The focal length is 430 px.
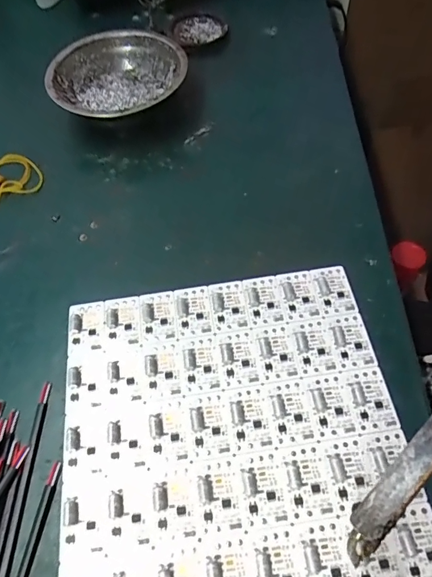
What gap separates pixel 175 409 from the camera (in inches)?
10.64

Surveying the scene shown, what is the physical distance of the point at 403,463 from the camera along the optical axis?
0.621ft

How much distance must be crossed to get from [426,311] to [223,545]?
0.349 m

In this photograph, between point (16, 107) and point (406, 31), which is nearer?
point (16, 107)

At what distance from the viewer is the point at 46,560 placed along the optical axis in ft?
0.766

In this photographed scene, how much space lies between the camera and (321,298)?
306 millimetres

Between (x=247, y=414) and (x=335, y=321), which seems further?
(x=335, y=321)

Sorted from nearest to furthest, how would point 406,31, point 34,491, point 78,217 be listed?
point 34,491 → point 78,217 → point 406,31

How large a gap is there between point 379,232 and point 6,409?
11.48 inches

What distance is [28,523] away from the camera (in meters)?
0.242

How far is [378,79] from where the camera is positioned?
0.786m

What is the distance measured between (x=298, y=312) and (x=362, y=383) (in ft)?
0.209

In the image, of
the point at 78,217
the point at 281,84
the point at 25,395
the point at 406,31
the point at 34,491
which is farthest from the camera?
the point at 406,31

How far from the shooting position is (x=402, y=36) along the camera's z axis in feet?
2.189

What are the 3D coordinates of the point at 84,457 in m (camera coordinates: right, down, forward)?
(-0.079, 0.102, 0.257)

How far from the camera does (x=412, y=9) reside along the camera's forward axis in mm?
603

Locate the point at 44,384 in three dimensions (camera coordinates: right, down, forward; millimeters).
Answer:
(-113, 63, 282)

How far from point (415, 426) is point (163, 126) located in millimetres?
318

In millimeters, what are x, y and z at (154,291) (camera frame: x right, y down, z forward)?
(-46, 2, 316)

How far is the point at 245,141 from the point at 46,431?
0.935 feet

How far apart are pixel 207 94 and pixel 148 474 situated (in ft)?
1.122

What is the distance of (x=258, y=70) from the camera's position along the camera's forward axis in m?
0.417

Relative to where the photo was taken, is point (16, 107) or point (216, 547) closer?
point (216, 547)
